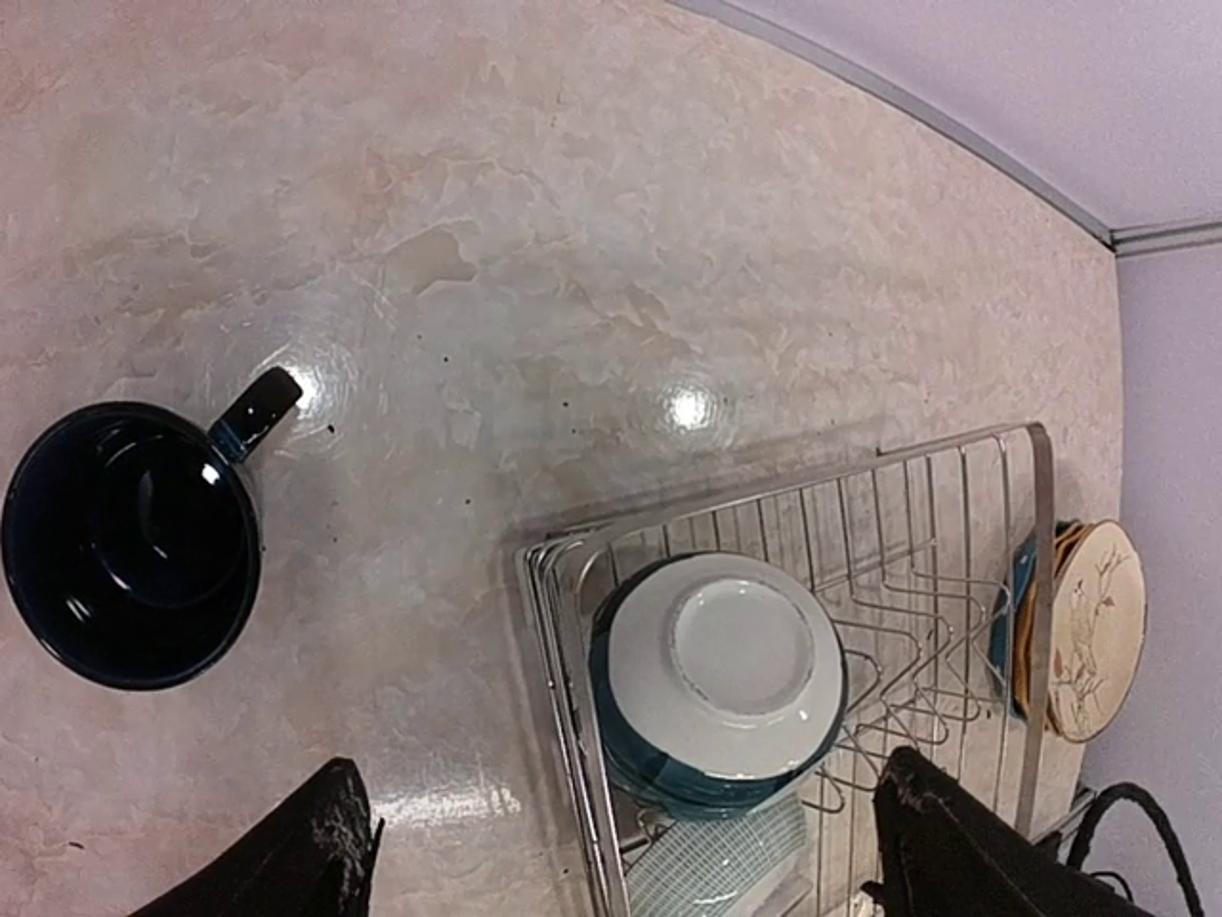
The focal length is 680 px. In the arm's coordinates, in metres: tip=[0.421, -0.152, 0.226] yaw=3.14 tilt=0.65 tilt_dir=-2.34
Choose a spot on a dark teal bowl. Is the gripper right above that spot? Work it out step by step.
Dark teal bowl: pixel (720, 677)
Going straight down, the gripper lands at: (391, 579)
Offset right in the picture ≈ 0.091 m
Offset up in the picture ≈ -0.026 m
Picture right, in the arm's axes = (cos(yaw), sin(yaw)) = (cos(3.14), sin(3.14)) = (-1.000, 0.002)
Picture up, in the arm's axes = (-sin(yaw), cos(yaw)) = (-0.002, -1.000)
Move = offset right · picture right + offset up · picture up = 0.091 · (-1.000, 0.002) + (-0.026) · (-0.002, -1.000) = (-0.091, 0.026) m
Goal = tip + move = (0.421, -0.152) + (-0.091, 0.026) = (0.330, -0.126) m
Length of the move = √((-0.091)² + 0.026²) = 0.095 m
Lined up (within 0.02 m)? 0.095 ≥ 0.02, so no
